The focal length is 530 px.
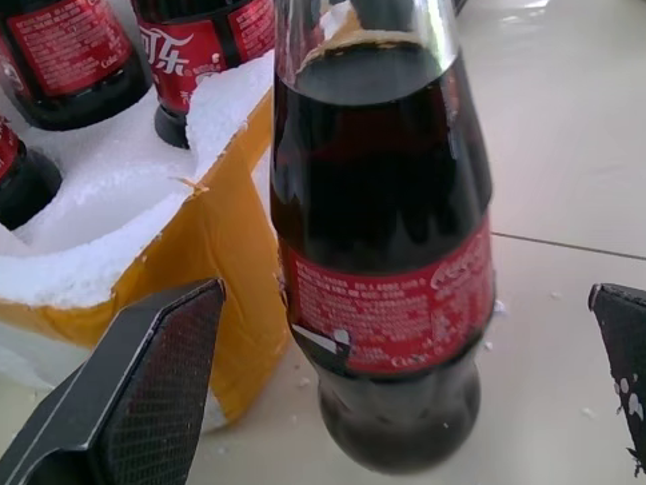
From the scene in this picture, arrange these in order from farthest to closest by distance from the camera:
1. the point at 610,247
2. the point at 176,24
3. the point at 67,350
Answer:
the point at 610,247
the point at 176,24
the point at 67,350

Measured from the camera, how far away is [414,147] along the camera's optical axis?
9.7cm

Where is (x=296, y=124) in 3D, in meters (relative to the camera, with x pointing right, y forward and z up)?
(-0.005, 0.101, 0.022)

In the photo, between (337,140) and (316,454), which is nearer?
(337,140)

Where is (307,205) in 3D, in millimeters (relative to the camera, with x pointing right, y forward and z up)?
(-3, 106, 7)

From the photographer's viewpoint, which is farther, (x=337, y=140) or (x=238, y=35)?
(x=238, y=35)

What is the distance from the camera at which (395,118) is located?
95mm

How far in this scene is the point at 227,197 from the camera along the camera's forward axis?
0.143 meters

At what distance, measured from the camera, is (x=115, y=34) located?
0.221m

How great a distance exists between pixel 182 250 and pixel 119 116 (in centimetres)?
12.1

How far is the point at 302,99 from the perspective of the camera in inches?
3.88

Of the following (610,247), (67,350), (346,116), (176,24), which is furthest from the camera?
(610,247)

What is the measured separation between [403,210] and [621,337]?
44 mm

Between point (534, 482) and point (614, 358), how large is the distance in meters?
0.103

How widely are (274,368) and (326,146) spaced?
0.133m

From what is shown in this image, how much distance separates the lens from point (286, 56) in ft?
0.325

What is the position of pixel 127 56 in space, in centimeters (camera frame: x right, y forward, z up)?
(-8.3, 22.7, 7.9)

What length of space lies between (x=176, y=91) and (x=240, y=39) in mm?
31

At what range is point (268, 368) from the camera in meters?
0.204

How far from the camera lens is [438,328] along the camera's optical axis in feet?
0.391

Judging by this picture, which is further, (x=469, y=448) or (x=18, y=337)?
(x=469, y=448)

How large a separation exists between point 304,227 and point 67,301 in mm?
59

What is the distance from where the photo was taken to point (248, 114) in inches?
6.23
